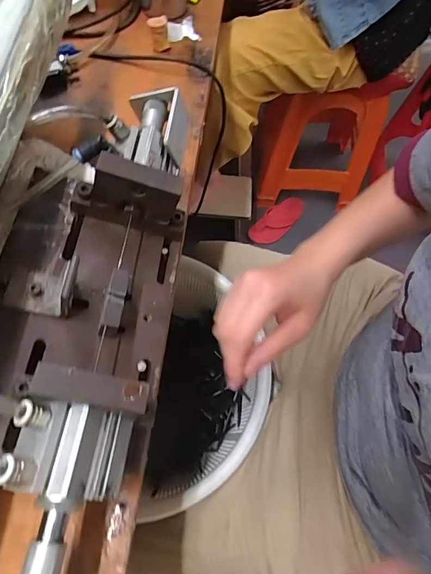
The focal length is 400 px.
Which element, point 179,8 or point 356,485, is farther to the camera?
point 179,8

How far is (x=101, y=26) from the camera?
56.2 centimetres

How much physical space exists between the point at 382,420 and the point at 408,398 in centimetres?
7.5

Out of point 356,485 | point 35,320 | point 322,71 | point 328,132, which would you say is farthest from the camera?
point 328,132

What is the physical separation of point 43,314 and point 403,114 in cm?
131.6

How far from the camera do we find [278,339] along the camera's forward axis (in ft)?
1.025

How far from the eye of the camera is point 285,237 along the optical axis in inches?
50.88

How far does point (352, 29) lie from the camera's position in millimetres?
764

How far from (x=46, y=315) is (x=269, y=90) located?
2.462 ft

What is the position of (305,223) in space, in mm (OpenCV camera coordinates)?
(294, -207, 1292)

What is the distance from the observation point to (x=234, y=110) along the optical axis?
0.786 meters

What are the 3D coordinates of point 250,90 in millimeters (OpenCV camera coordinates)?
(72, -403, 810)

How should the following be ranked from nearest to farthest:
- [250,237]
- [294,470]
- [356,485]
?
[356,485], [294,470], [250,237]

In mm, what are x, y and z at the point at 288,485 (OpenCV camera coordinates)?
(80, 218, 434)

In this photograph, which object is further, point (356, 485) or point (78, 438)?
point (356, 485)

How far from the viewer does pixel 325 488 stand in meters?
0.425

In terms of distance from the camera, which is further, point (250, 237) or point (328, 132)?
point (328, 132)

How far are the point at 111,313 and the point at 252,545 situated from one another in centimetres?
30.2

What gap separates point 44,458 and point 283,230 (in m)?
1.134

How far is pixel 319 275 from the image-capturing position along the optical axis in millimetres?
333

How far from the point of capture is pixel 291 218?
4.197 feet

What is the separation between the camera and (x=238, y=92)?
0.770 m

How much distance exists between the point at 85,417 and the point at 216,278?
37.5 cm
